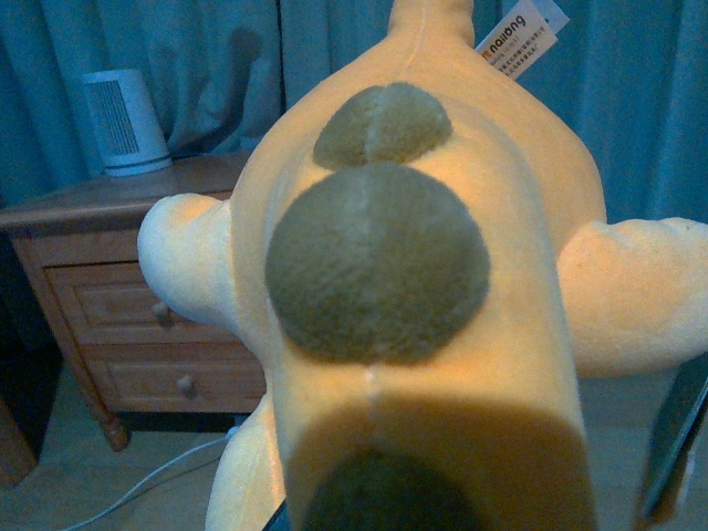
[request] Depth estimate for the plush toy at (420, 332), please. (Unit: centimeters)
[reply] 5.5
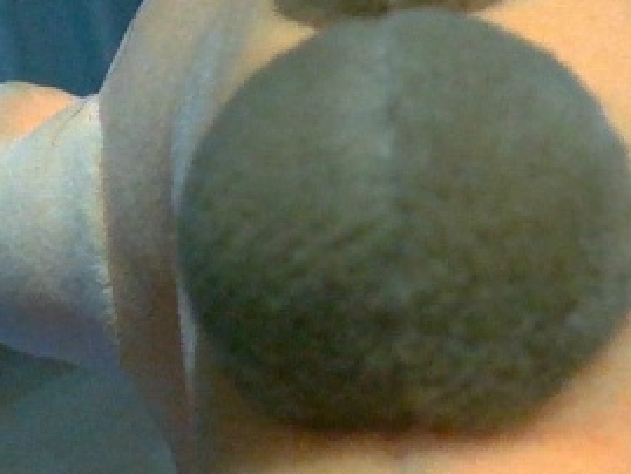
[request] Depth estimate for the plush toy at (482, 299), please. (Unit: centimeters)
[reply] 5.4
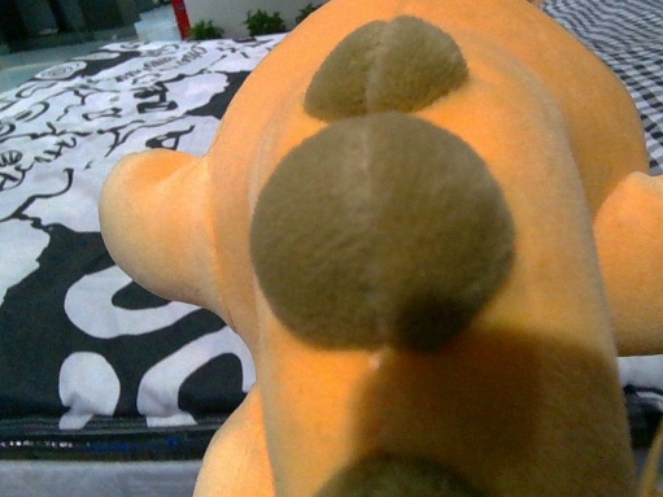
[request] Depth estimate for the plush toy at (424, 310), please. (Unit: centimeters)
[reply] 5.9
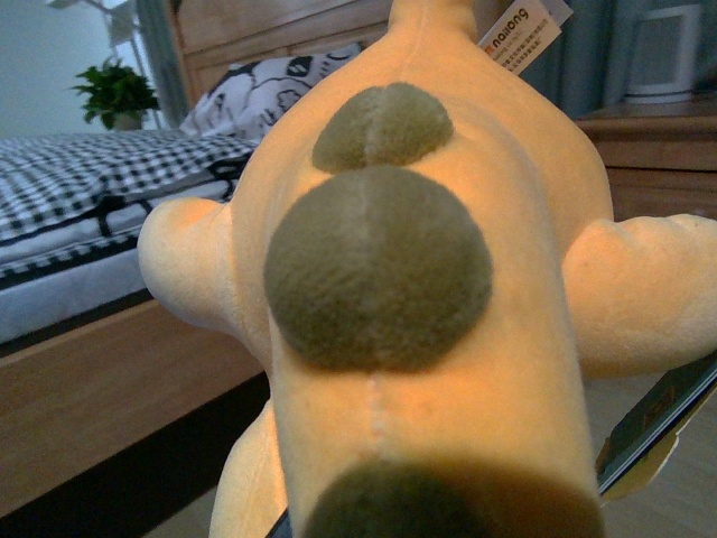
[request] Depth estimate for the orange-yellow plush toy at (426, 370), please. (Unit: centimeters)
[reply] 5.3
